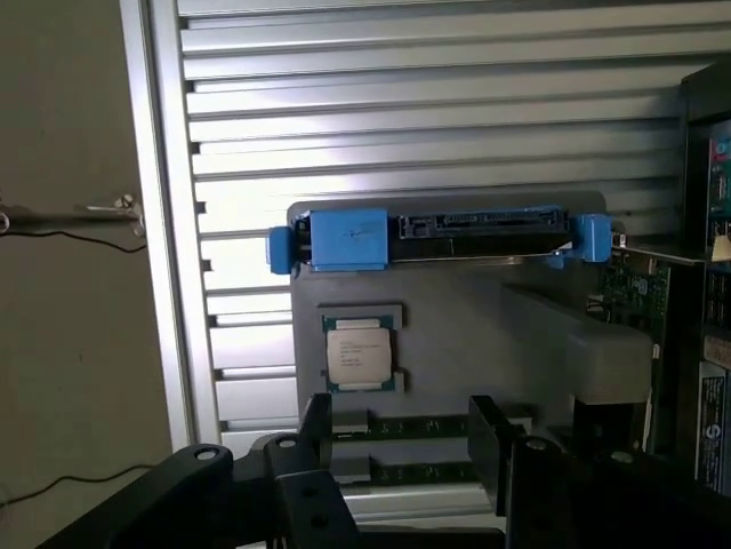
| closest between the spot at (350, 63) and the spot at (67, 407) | the spot at (350, 63) |
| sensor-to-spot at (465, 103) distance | 30.1 centimeters |
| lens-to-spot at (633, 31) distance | 29.3 centimeters |
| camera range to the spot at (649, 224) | 31.2 centimeters |
